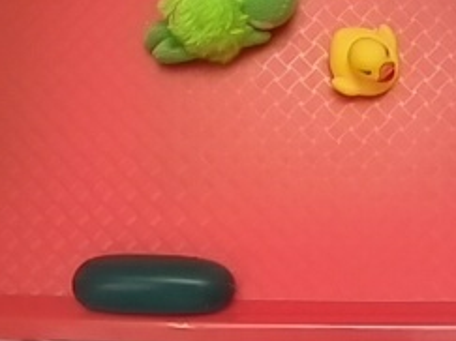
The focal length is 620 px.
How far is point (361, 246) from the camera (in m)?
0.288
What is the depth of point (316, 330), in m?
0.273
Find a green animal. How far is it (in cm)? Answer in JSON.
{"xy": [220, 8], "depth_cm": 26.5}
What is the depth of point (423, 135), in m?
0.291
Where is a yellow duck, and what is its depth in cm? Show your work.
Location: (361, 53)
Endpoints: (361, 29), (367, 96)
Apparent size = √((367 − 361)² + (96 − 29)²) = 67 px
Actual size ≈ 3.0 cm
Depth = focal length × actual size / apparent size = 620 × 3.0 / 67 = 27.8 cm
